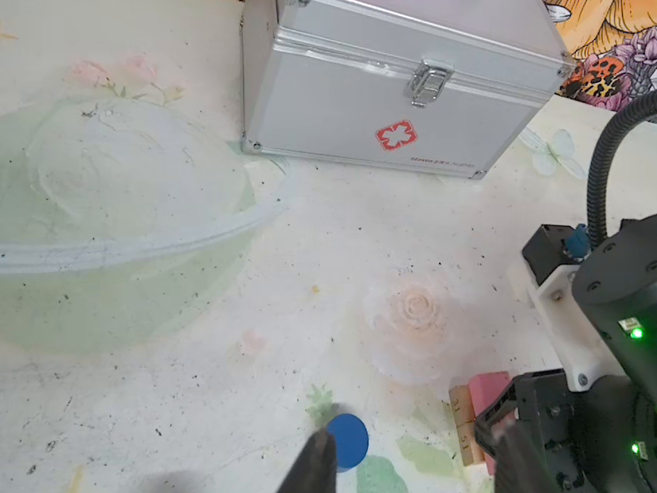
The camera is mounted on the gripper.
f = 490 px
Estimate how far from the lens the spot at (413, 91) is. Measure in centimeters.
Around 37.9 cm
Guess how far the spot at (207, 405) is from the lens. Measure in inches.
Around 13.2 in
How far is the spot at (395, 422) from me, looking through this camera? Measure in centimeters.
Around 36.1 cm
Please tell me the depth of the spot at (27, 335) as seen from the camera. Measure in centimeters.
Around 32.7 cm
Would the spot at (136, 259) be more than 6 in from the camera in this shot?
Yep
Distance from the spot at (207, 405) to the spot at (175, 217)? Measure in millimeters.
Around 129 mm
